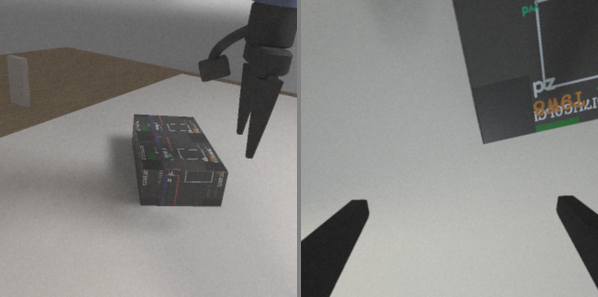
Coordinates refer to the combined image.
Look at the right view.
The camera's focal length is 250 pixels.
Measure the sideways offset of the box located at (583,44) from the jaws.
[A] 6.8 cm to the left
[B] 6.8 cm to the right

B

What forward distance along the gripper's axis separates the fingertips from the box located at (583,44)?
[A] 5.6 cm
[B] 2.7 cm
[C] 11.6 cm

A

